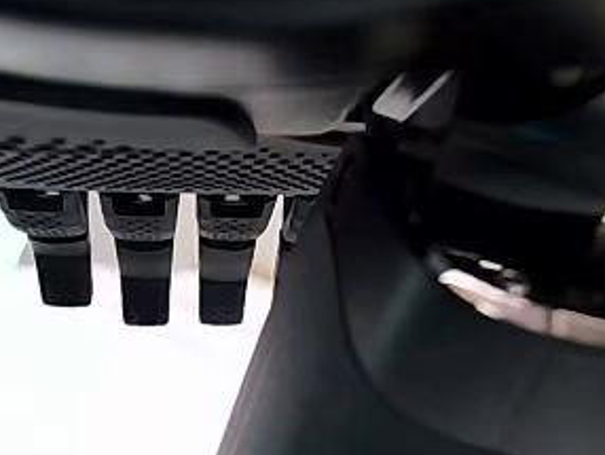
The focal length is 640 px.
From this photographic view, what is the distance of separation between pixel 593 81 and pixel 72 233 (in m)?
0.120

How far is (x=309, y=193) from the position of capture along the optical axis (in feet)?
0.299

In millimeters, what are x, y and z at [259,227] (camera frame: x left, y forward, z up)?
(10, 148, 0)

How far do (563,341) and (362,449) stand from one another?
0.018 m

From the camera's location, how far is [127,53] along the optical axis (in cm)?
5.3

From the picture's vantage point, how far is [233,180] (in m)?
0.085

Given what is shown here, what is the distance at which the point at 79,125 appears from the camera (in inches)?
2.52

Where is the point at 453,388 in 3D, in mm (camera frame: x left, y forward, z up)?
(-12, 53, -13)

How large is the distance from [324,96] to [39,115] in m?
0.027

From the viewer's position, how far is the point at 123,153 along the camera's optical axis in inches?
2.91

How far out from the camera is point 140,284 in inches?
6.68

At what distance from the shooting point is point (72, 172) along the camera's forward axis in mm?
82

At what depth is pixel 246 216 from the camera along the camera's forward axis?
140mm

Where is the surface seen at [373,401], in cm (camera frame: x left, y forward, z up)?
(-0.6, 5.5, -1.5)

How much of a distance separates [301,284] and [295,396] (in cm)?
1.0

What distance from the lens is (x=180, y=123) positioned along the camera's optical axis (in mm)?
63

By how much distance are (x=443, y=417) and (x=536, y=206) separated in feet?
0.062
